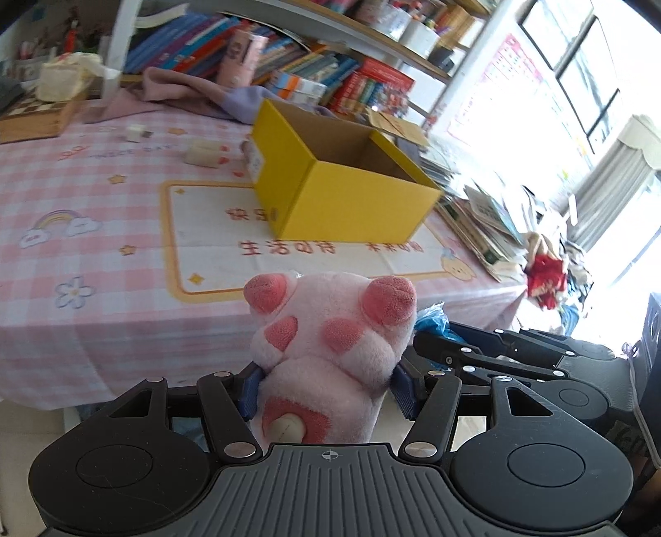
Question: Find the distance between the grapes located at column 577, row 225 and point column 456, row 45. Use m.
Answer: I can't spot any grapes.

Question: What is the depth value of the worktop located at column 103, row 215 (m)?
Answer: Close to 0.281 m.

